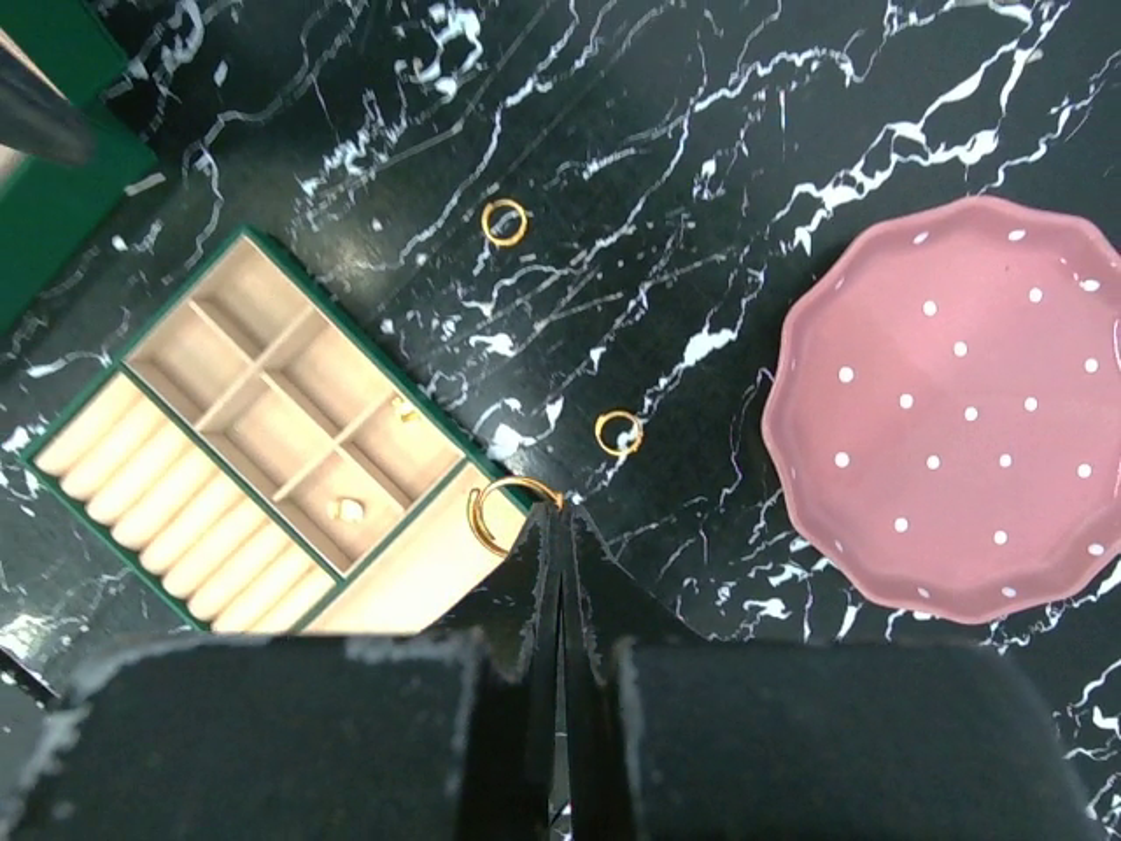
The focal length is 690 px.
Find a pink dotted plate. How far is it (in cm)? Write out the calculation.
Location: (943, 412)
Edges: (941, 207), (941, 615)
Size in the image = 615 - 207 = 408 px
Real size ~ 19.0 cm
Distance = focal length * real size / size in the image = 690 * 19.0 / 408 = 32.1 cm
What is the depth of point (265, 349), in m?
0.330
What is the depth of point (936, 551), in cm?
33.4
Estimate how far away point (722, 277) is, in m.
0.334
